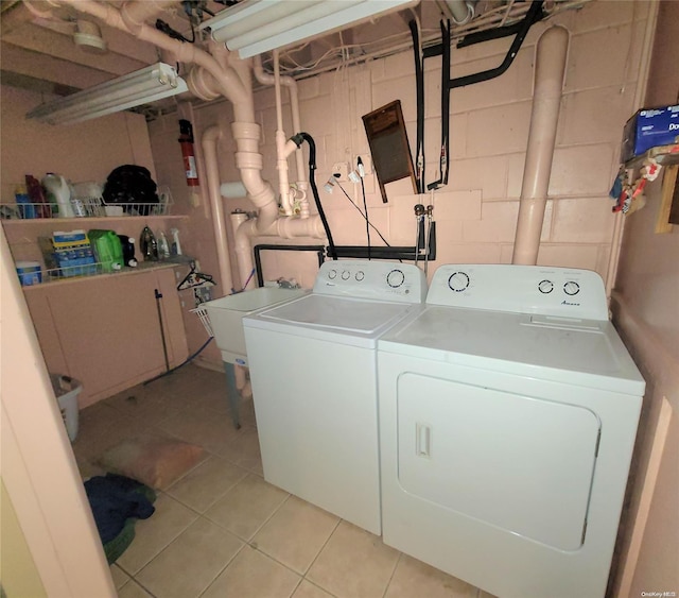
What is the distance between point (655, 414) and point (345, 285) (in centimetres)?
136

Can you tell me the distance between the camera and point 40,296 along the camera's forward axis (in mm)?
2377

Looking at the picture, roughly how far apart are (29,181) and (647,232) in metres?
3.46

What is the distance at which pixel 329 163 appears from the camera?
209 centimetres

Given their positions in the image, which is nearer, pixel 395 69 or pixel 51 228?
pixel 395 69

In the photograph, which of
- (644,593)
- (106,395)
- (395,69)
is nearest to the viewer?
(644,593)

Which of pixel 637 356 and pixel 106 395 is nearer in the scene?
pixel 637 356

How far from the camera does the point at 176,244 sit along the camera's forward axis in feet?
9.94

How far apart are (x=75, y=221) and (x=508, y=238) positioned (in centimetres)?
296

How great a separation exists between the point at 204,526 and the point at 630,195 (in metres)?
2.30

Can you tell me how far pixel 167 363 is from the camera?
3.18m

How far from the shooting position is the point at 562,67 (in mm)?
1364

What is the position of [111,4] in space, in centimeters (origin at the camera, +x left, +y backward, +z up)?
(89, -125, 115)

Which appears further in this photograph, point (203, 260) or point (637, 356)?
point (203, 260)

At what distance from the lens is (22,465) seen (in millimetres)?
546

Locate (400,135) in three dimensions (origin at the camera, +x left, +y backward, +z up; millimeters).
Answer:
(-345, -1807, 923)

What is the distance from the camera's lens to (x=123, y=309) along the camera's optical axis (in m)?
2.86

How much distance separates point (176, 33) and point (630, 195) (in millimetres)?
1984

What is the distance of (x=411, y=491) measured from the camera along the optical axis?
1284 millimetres

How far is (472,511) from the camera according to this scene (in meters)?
1.17

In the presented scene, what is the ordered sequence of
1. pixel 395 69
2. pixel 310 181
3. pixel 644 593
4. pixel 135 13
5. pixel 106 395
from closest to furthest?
1. pixel 644 593
2. pixel 135 13
3. pixel 395 69
4. pixel 310 181
5. pixel 106 395

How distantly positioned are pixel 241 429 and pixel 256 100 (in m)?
2.35

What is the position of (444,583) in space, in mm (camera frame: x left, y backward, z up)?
(-427, -1308, -1163)
